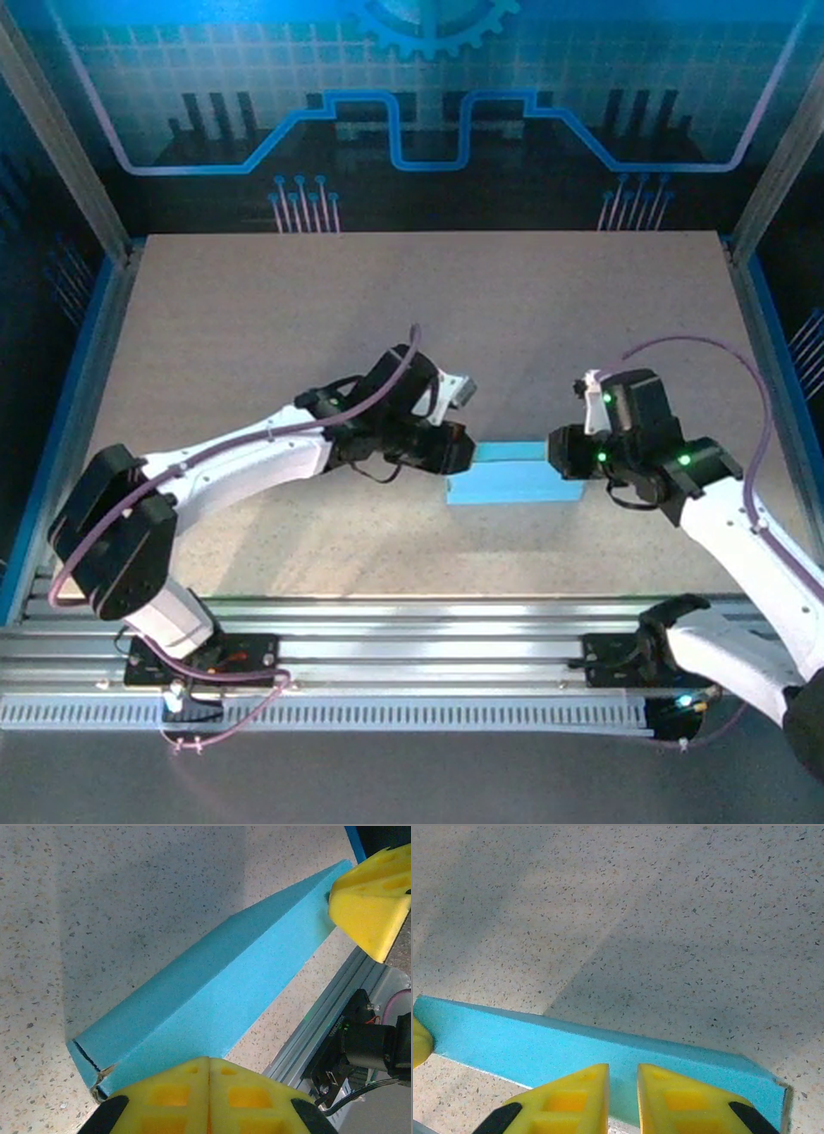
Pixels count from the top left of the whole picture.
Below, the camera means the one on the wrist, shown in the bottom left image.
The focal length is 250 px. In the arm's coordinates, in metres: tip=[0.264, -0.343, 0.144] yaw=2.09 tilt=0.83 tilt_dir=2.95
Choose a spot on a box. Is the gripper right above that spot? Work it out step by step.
Box: at (231, 980)
Spot straight below the gripper: (114, 1037)
Gap right in the image ≈ 0.012 m
Gap up in the image ≈ 0.036 m
Image right, in the arm's axes = (cos(yaw), sin(yaw)) = (cos(2.09), sin(2.09)) = (-0.496, 0.868)
Image up, in the arm's axes = (-sin(yaw), cos(yaw)) = (-0.868, -0.496)
Move = gap right × image right + gap up × image up = 0.012 × (-0.496, 0.868) + 0.036 × (-0.868, -0.496) = (-0.037, -0.007) m
Goal = tip + move = (0.264, -0.343) + (-0.037, -0.007) = (0.227, -0.350) m
Distance to move = √((-0.037)² + (-0.007)²) = 0.038 m
Lined up (within 0.02 m)? 0.038 ≥ 0.02, so no
